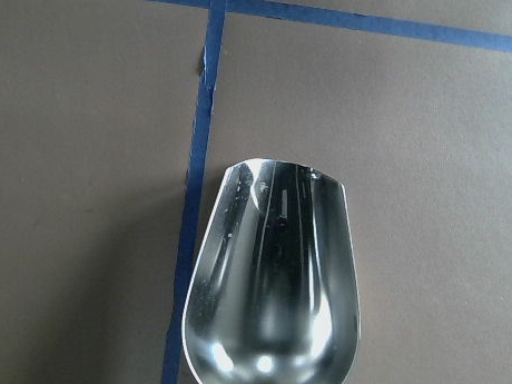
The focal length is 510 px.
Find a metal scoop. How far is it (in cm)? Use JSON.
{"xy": [274, 311], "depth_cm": 29.5}
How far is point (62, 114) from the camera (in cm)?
31.3
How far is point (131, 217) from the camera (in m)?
0.316
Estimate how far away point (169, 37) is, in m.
0.315
